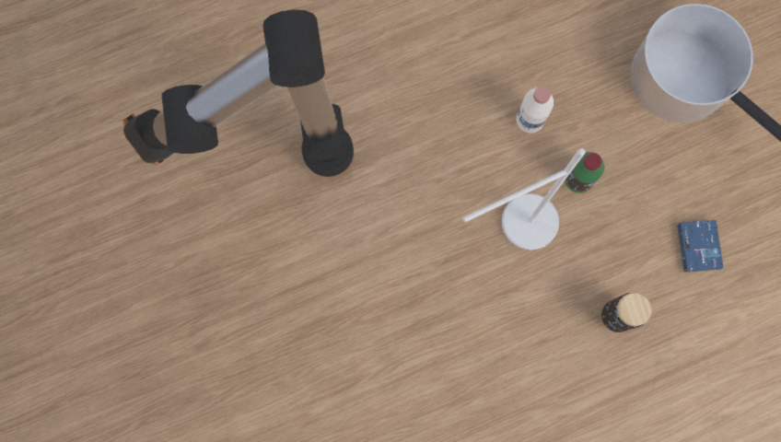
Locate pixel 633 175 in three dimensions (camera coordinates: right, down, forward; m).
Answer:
(0.471, -0.088, 1.699)

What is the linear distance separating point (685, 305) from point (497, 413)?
1.344 feet

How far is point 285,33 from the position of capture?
1176 millimetres

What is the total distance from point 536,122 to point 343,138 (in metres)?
0.37

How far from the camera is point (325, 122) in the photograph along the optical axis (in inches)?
57.22

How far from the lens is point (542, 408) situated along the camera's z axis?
160.8 centimetres

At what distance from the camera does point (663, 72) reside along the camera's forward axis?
5.702ft

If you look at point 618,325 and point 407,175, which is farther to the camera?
point 407,175

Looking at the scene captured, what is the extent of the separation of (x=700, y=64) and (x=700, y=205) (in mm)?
287

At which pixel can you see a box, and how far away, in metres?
[700,246], 1.647 metres

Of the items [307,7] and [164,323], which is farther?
[307,7]

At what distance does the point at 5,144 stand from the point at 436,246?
0.87 m

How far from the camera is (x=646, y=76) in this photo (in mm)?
1643

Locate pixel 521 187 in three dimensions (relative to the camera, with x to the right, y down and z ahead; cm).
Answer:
(25.4, -6.5, 169.5)

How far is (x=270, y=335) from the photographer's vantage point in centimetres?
163.8

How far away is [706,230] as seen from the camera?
1653mm

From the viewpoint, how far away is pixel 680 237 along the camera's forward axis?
1665 millimetres

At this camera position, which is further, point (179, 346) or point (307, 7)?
point (307, 7)

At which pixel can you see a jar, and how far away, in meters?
(626, 312), 1.517 meters
